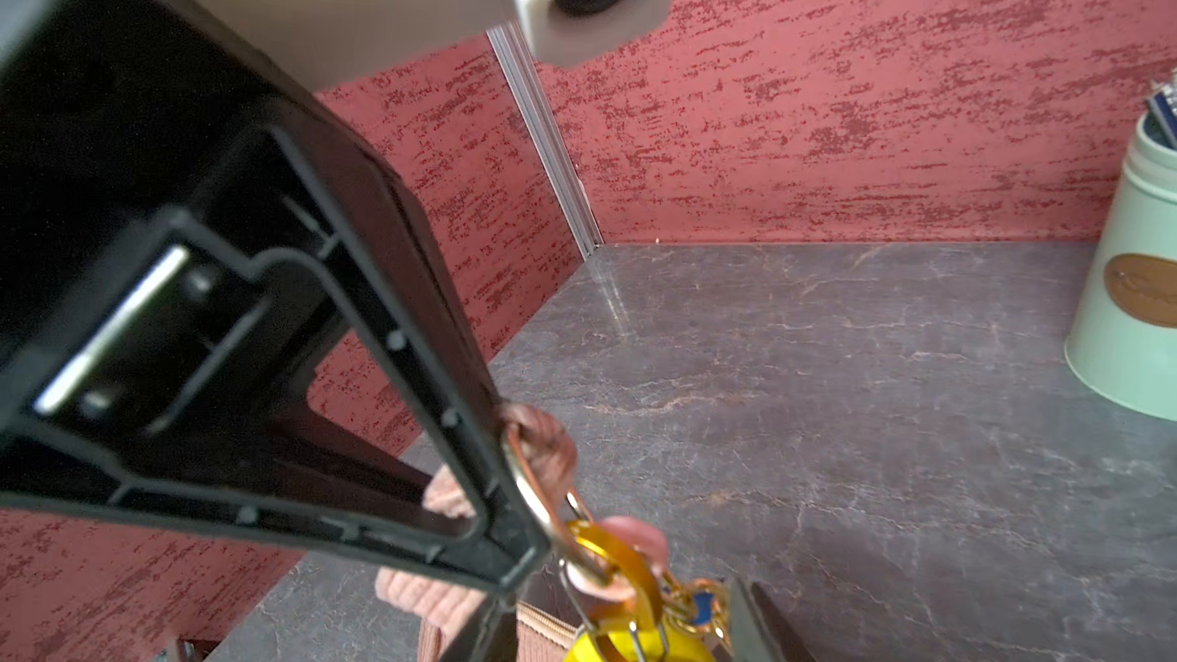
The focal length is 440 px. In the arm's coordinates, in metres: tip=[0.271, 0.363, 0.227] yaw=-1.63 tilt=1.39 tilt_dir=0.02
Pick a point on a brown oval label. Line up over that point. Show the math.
Brown oval label: pixel (1135, 280)
Where the gripper would land: (619, 610)
Offset right in the picture ≈ 0.269 m
Offset up in the picture ≈ 0.185 m
Picture right, in the arm's axes = (cos(yaw), sin(yaw)) = (cos(-1.63), sin(-1.63)) = (-0.059, -0.998)
Picture up, in the arm's axes = (-sin(yaw), cos(yaw)) = (0.998, -0.059)
Move = offset right · picture right + offset up · picture up = 0.269 · (-0.059, -0.998) + 0.185 · (0.998, -0.059) = (0.169, -0.279) m
Goal = tip + move = (0.271, 0.363) + (0.169, -0.279) = (0.440, 0.084) m
Length of the move = √(0.169² + (-0.279)²) = 0.326 m
Lined up already (within 0.02 m)? 0.326 ≥ 0.02, so no
